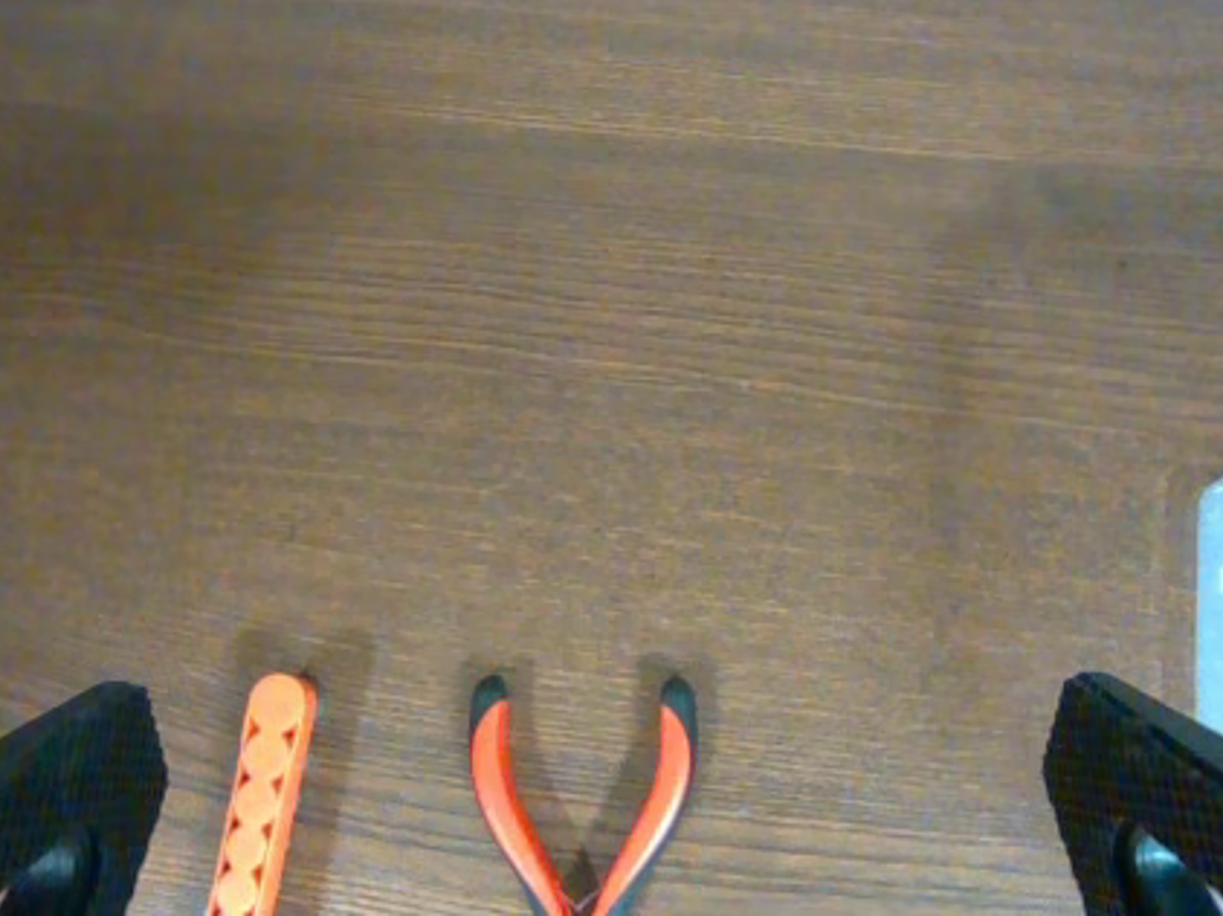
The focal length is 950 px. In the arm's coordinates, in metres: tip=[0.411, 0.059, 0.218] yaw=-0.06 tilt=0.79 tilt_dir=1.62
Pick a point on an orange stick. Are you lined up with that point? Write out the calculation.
Orange stick: at (282, 700)
Going straight down, the gripper lands at: (683, 723)
Offset right in the picture ≈ -0.129 m
Offset up in the picture ≈ 0.005 m
Picture right, in the arm's axes = (cos(yaw), sin(yaw)) = (cos(-0.06), sin(-0.06)) = (0.998, -0.060)
Picture up, in the arm's axes = (-sin(yaw), cos(yaw)) = (0.060, 0.998)
Move = offset right * picture right + offset up * picture up = -0.129 * (0.998, -0.060) + 0.005 * (0.060, 0.998) = (-0.128, 0.013) m
New position = tip + move = (0.411, 0.059) + (-0.128, 0.013) = (0.283, 0.072) m
Distance to move = sqrt((-0.128)^2 + 0.013^2) = 0.129 m
Lined up (within 0.02 m)? 0.129 >= 0.02, so no
